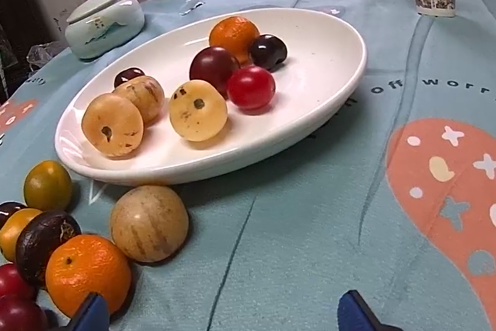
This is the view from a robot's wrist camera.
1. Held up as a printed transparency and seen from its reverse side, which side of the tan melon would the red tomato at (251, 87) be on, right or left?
Left
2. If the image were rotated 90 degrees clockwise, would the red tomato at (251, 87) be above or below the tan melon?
Below
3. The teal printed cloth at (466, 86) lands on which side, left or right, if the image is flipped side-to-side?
Left
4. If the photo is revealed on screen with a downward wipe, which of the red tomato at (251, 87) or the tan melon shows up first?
The red tomato
